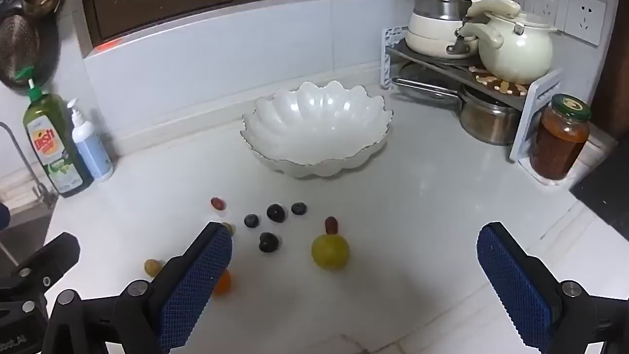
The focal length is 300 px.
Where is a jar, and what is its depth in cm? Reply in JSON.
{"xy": [562, 132], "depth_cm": 42.3}
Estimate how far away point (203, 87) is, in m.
0.608
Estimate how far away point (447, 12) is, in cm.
57.5
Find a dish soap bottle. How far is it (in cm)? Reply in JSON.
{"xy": [102, 167], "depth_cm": 46.8}
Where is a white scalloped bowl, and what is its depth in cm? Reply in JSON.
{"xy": [314, 130], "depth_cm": 61.9}
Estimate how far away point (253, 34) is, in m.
0.607
